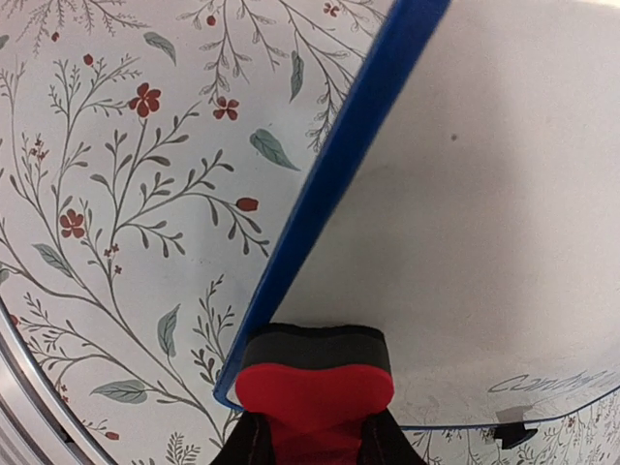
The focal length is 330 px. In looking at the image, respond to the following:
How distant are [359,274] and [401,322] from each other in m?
0.022

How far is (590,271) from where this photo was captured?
0.220 feet

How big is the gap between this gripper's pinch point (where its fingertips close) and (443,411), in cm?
9.1

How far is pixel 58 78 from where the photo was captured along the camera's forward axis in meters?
0.139

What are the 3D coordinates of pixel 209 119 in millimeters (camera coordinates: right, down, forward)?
(-54, -59, 164)

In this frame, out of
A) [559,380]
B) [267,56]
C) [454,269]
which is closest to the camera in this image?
[454,269]

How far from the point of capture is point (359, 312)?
0.249 feet

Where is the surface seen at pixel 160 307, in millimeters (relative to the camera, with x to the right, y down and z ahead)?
(-77, 39, 153)

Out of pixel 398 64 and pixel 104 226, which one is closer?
pixel 398 64

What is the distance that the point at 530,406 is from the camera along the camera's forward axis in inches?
6.17

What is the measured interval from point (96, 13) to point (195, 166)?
0.129 meters

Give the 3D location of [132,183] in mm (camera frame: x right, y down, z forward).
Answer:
(-92, -24, 152)

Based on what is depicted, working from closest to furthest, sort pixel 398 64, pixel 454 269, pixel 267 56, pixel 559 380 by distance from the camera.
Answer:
pixel 398 64 → pixel 454 269 → pixel 559 380 → pixel 267 56

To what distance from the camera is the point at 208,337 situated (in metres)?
0.159

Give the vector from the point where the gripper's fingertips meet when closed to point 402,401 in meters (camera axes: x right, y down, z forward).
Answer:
(0.038, 0.022, 0.033)

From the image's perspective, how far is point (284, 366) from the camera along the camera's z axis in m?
0.068

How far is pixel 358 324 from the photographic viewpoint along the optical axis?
0.261 ft

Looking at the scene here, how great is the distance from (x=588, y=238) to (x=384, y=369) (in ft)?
0.190

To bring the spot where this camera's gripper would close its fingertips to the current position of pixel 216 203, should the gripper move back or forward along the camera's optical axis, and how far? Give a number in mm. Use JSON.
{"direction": "forward", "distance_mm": 70}

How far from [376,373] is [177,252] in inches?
4.84

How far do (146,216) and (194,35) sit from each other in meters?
0.109

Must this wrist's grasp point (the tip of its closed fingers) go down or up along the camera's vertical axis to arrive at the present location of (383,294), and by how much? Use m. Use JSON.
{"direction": "up", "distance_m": 0.038}

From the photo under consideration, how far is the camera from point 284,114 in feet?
0.575

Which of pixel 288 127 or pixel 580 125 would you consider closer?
pixel 580 125

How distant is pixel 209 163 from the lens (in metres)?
0.163

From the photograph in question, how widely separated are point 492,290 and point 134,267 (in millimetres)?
155
